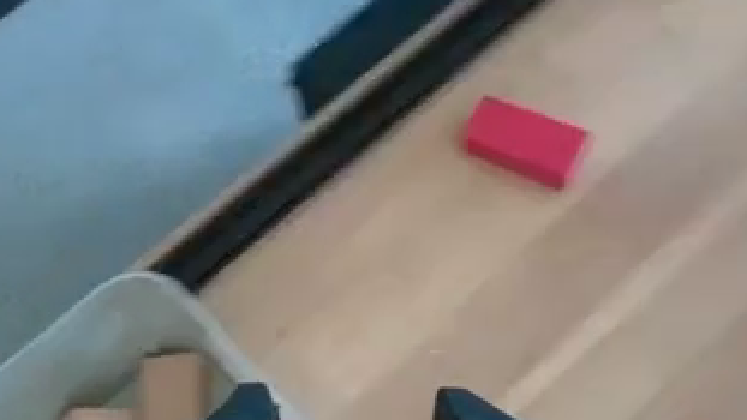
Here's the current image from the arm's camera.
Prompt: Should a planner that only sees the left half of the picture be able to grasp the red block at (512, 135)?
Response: no

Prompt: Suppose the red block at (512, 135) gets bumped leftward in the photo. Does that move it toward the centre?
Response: yes

